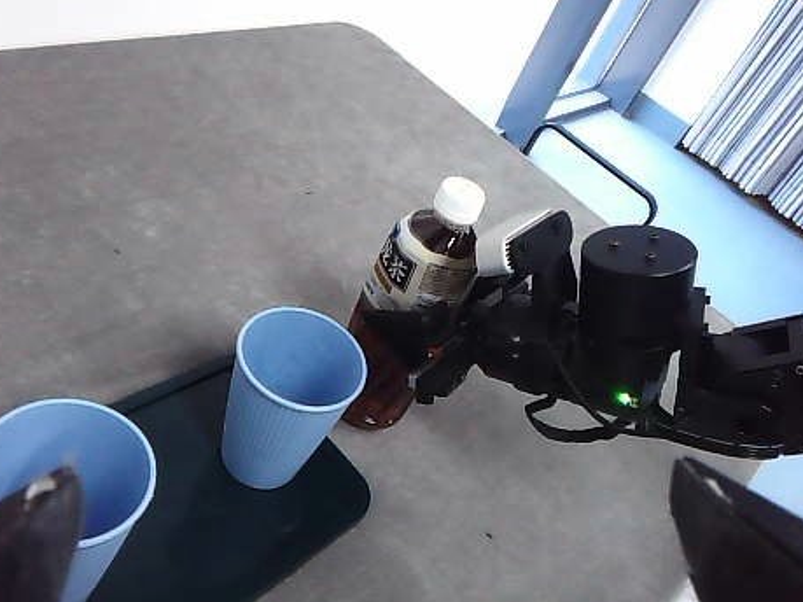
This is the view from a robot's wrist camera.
Is the blue cup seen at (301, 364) down or up from the bottle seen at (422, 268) as it appears in the image?
Answer: down
Moving the cap seen at (460, 198) toward the blue cup: up or down, as seen in the picture?
Answer: down
If the goal is to move the gripper away from the blue cup, is the correct sideways direction left or right?
Answer: right
